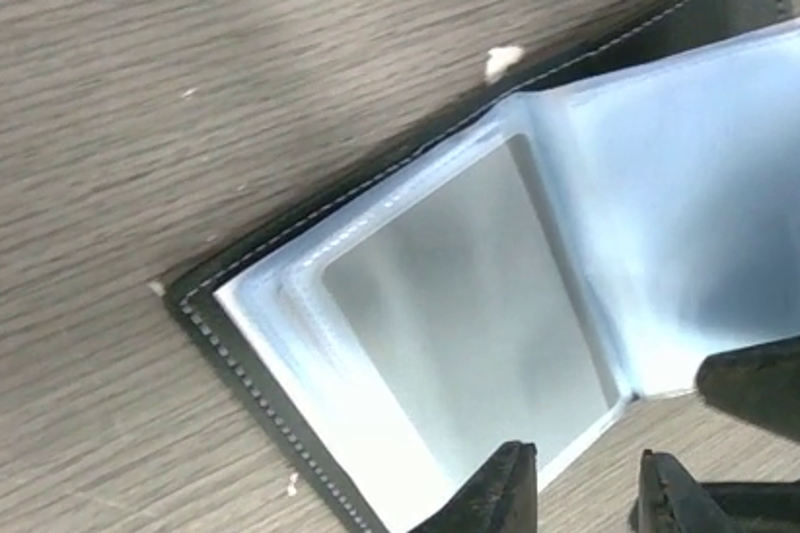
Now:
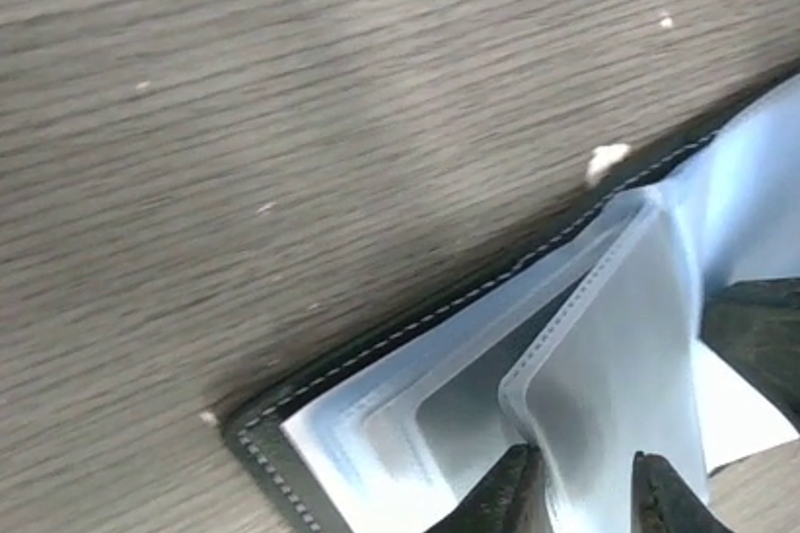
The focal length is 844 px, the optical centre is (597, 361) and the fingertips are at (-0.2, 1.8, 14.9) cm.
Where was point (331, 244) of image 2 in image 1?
[251, 129]
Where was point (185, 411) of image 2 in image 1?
[135, 279]
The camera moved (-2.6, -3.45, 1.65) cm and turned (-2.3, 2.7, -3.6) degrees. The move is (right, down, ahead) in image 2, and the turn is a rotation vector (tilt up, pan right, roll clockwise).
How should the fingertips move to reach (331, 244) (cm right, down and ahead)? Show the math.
Same point in image 1: (251, 129)
Lens distortion: small
Without the rotation = (251, 129) rotated by (2.3, -2.7, 3.6) degrees = (216, 64)
Parallax in y = 64 - 244 = -180 px
Pixels from centre = 64 - 361 = -297 px
Depth = (focal length · move down - pixels from centre · move ahead) / parallax = (844 · (-3.45) - (-297) · 1.65) / (-180) = (-2911.8 - (-490.05)) / (-180) = -2421.75 / (-180) = 13.5 cm
Right of the camera = (x - centre x) · depth / focal length = (331 - 597) · 13.5 / 844 = -4.3 cm
Down from the camera = (y - centre y) · depth / focal length = (244 - 361) · 13.5 / 844 = -1.9 cm
Offset = (right, down, depth) - fingertips = (-4.3, -1.9, 13.5) - (-0.2, 1.8, 14.9) = (-4.1, -3.7, -1.4) cm
Between the fingers? no
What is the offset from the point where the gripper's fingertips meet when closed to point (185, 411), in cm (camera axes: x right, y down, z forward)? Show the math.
Same point in image 1: (135, 279)
Lens distortion: small
Without the rotation = (135, 279) rotated by (2.3, -2.7, 3.6) degrees = (87, 211)
Parallax in y = 211 - 411 = -200 px
Pixels from centre = 211 - 361 = -150 px
Depth = (focal length · move down - pixels from centre · move ahead) / parallax = (844 · (-3.45) - (-150) · 1.65) / (-200) = (-2911.8 - (-247.5)) / (-200) = -2664.3 / (-200) = 13.3 cm
Right of the camera = (x - centre x) · depth / focal length = (185 - 597) · 13.3 / 844 = -6.5 cm
Down from the camera = (y - centre y) · depth / focal length = (411 - 361) · 13.3 / 844 = 0.8 cm
Offset = (right, down, depth) - fingertips = (-6.5, 0.8, 13.3) - (-0.2, 1.8, 14.9) = (-6.3, -1.0, -1.6) cm
Between the fingers? no
